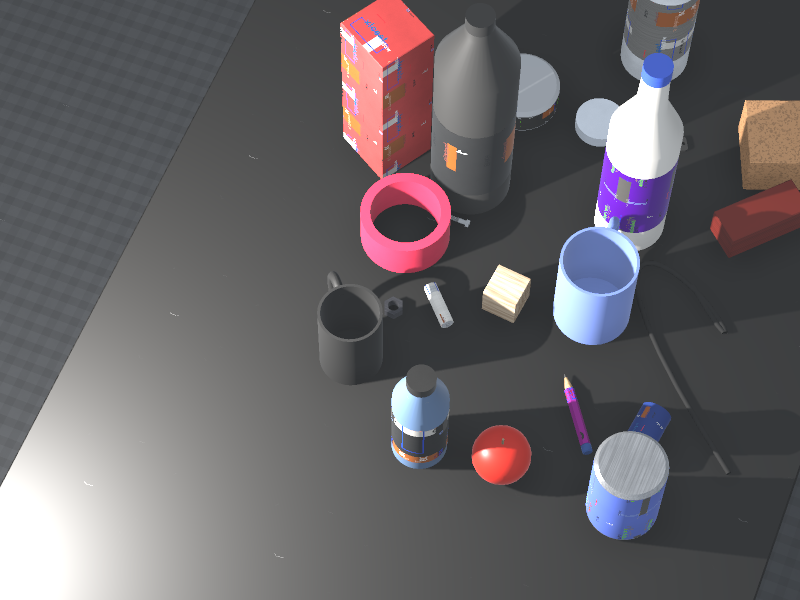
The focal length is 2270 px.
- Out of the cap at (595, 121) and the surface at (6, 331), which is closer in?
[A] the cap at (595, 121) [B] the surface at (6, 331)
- [A] the cap at (595, 121)
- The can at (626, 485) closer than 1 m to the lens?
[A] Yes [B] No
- [B] No
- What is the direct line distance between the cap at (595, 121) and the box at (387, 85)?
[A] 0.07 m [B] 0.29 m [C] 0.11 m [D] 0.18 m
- [B] 0.29 m
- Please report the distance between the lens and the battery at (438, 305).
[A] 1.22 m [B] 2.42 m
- [B] 2.42 m
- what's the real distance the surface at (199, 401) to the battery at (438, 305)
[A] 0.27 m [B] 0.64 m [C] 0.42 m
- [A] 0.27 m
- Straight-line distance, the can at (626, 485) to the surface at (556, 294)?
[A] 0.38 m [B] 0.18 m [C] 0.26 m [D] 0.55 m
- [C] 0.26 m
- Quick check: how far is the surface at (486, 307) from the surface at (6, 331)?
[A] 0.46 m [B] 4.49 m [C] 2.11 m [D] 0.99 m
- [D] 0.99 m
